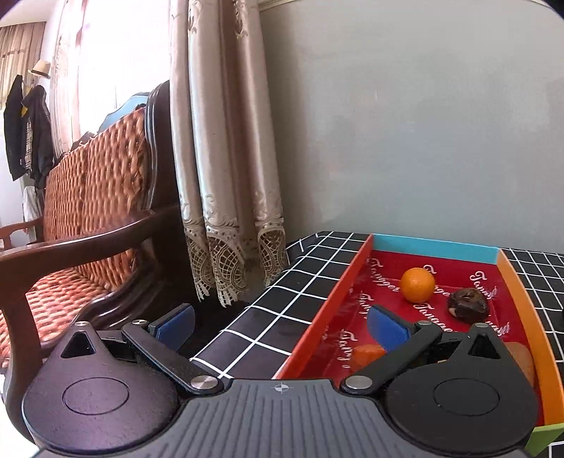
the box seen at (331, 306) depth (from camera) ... 19.3 cm.
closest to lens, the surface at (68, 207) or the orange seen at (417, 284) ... The orange seen at (417, 284).
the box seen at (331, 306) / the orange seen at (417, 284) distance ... 11.7 cm.
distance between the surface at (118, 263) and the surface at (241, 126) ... 48.6 cm.
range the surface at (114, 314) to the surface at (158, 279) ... 14.2 cm.
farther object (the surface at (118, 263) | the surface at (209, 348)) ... The surface at (118, 263).
